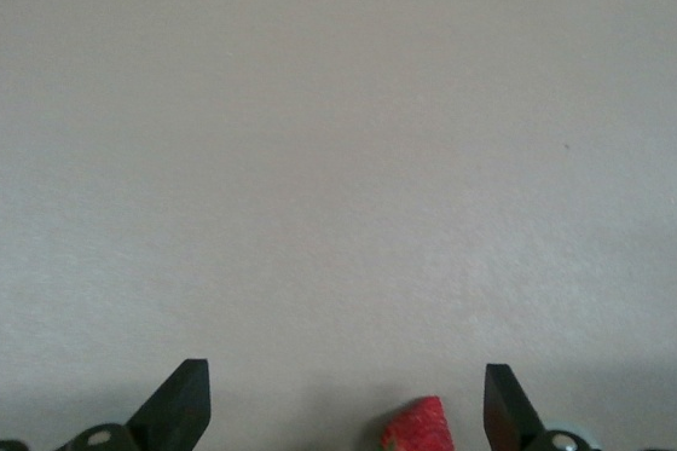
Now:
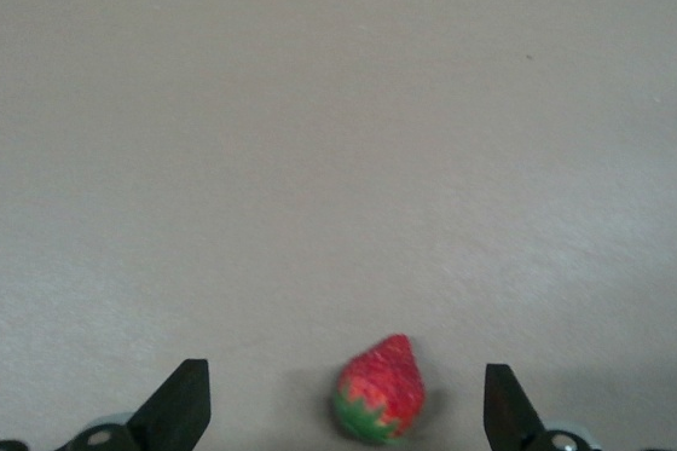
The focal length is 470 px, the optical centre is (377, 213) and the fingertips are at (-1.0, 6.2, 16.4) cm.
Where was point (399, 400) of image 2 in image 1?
out of view
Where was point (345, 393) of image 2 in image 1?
out of view
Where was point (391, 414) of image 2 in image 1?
out of view
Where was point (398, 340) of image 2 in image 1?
[433, 403]
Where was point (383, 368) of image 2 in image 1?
[423, 433]
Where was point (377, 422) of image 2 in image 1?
out of view
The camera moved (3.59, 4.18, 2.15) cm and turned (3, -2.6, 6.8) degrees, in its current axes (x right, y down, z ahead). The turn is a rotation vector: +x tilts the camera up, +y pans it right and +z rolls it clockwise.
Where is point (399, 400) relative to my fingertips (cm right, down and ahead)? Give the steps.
In image 1: out of view, so can't triangulate
Depth ≈ 15.5 cm
Right of the camera = (x − centre x) × depth ÷ focal length = (399 − 377) × 15.5 ÷ 470 = 0.7 cm
Down from the camera = (y − centre y) × depth ÷ focal length = (400 − 213) × 15.5 ÷ 470 = 6.2 cm
Offset = (right, down, depth) − fingertips = (0.7, 6.2, 15.5) − (-1.0, 6.2, 16.4) = (1.7, 0.0, -0.9) cm
Between the fingers? yes
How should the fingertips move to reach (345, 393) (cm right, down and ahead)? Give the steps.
In image 1: out of view, so can't triangulate
Depth ≈ 15.8 cm
Right of the camera = (x − centre x) × depth ÷ focal length = (345 − 377) × 15.8 ÷ 470 = -1.1 cm
Down from the camera = (y − centre y) × depth ÷ focal length = (393 − 213) × 15.8 ÷ 470 = 6.1 cm
Offset = (right, down, depth) − fingertips = (-1.1, 6.1, 15.8) − (-1.0, 6.2, 16.4) = (-0.1, -0.1, -0.6) cm
Between the fingers? yes
